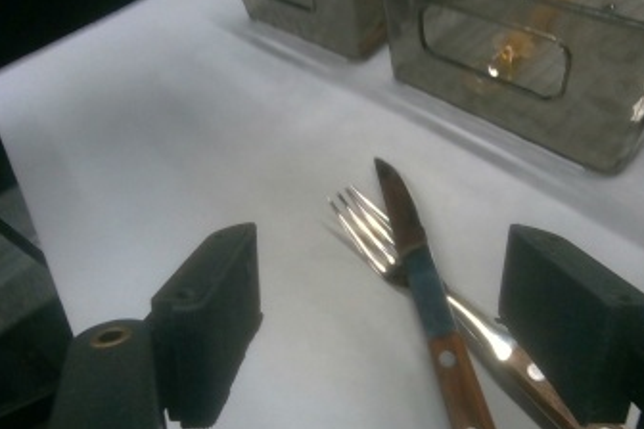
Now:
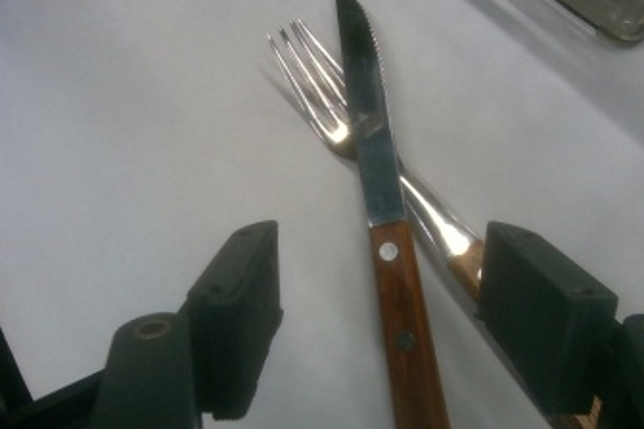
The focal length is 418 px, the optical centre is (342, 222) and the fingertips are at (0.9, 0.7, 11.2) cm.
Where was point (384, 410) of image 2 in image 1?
out of view
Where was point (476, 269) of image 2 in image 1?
[524, 366]
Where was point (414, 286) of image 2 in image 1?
[474, 387]
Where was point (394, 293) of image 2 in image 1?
[457, 394]
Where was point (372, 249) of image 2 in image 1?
[433, 358]
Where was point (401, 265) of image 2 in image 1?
[460, 370]
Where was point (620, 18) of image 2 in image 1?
[599, 156]
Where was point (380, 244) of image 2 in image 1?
[439, 353]
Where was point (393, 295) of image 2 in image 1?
[457, 396]
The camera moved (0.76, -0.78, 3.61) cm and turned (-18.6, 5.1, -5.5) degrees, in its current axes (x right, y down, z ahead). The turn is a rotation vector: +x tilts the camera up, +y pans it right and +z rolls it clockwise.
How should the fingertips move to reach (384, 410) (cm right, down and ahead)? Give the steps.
Match in image 1: out of view, so can't triangulate
Depth by eye ≈ 12.7 cm
Right of the camera = (x - centre x) · depth / focal length = (384 - 342) · 12.7 / 418 = 1.3 cm
Down from the camera = (y - centre y) · depth / focal length = (410 - 222) · 12.7 / 418 = 5.7 cm
Offset = (right, down, depth) - fingertips = (1.3, 5.7, 12.7) - (0.9, 0.7, 11.2) = (0.4, 5.0, 1.5) cm
Between the fingers? no
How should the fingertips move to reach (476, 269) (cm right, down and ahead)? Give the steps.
Match in image 1: (524, 366)
Lens distortion: small
Corrected for the turn = (524, 366) rotated by (18.6, -5.1, 5.5) degrees = (465, 236)
Parallax in y = 236 - 269 = -33 px
Pixels from centre = 236 - 222 = 14 px
Depth = (focal length · move down - pixels from centre · move ahead) / parallax = (418 · (-0.78) - 14 · 3.61) / (-33) = (-326.04 - 50.54) / (-33) = -376.58 / (-33) = 11.4 cm
Right of the camera = (x - centre x) · depth / focal length = (476 - 342) · 11.4 / 418 = 3.7 cm
Down from the camera = (y - centre y) · depth / focal length = (269 - 222) · 11.4 / 418 = 1.3 cm
Offset = (right, down, depth) - fingertips = (3.7, 1.3, 11.4) - (0.9, 0.7, 11.2) = (2.8, 0.6, 0.2) cm
Between the fingers? maybe
